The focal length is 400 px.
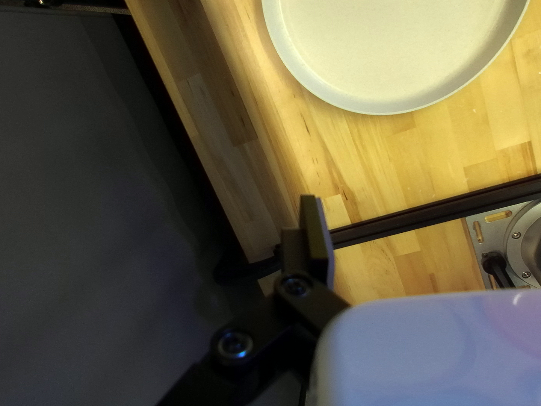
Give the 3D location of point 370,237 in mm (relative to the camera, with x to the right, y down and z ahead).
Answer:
(124, 43, 501)

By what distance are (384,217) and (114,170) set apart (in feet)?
1.120

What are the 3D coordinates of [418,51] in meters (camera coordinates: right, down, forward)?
(0.152, -0.156, 0.419)

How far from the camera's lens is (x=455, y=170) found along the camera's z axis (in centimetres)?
45.9

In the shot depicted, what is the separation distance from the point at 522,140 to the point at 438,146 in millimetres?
84

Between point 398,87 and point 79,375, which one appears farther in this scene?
point 398,87

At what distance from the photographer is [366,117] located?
455 mm

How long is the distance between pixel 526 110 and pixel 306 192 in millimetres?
250

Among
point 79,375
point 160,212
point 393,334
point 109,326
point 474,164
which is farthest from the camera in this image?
point 160,212

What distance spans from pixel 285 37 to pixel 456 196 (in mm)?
265

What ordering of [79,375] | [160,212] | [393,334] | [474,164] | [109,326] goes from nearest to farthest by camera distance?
[393,334], [79,375], [109,326], [474,164], [160,212]

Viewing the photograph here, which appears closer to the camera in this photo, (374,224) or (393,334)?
(393,334)

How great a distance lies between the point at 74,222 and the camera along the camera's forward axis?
418 mm

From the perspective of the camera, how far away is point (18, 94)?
0.418 m

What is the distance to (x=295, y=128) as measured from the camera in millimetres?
477

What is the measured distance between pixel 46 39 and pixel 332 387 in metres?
0.550

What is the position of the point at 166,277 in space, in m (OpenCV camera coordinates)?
(-0.133, 0.096, 0.509)

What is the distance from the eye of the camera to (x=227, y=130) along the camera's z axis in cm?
49.4

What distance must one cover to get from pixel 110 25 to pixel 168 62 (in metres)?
0.199

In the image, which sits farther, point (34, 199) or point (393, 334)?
point (34, 199)

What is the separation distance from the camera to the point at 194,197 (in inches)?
23.22

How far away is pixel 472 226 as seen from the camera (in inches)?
18.74

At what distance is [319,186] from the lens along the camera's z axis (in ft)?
1.635
